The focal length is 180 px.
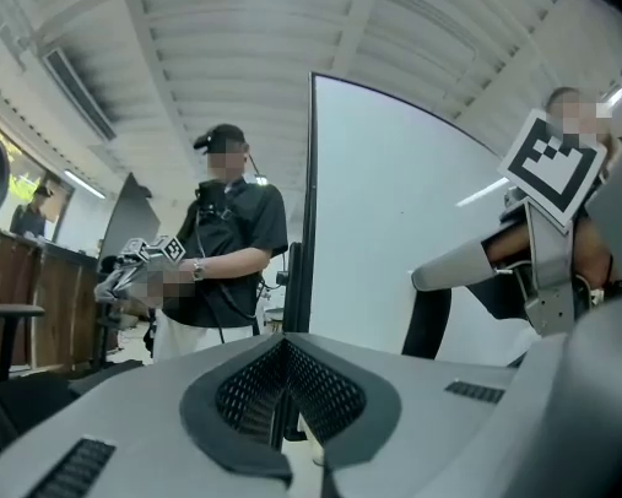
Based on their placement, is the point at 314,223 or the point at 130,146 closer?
the point at 314,223

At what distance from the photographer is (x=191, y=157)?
2439mm

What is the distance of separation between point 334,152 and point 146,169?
4.009 m

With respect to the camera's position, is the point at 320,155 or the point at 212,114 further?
the point at 212,114

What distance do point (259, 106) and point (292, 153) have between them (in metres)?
0.938

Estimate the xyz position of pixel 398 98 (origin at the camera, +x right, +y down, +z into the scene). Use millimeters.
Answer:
(343, -552, 551)

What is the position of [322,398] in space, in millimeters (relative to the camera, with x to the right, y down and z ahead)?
(7, 68, 73)

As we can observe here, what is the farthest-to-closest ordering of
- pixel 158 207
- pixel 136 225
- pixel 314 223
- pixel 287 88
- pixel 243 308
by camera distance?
pixel 158 207
pixel 287 88
pixel 136 225
pixel 243 308
pixel 314 223

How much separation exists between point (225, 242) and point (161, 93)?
2.271 m

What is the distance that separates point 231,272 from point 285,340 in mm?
469

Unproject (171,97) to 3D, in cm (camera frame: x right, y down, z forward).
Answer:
(-162.1, -183.2, 143.0)

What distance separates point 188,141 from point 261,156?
3.949 ft

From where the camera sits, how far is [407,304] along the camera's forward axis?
34.4cm

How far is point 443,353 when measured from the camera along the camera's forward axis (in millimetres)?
336

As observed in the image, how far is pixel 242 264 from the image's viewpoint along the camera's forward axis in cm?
52.9

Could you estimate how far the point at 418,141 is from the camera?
492mm

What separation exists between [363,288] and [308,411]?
0.866ft

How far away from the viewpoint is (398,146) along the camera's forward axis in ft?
1.488

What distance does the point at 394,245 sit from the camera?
367mm

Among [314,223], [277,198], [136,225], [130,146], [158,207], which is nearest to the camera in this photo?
[314,223]

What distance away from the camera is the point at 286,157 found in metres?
2.728

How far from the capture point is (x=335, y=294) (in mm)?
309
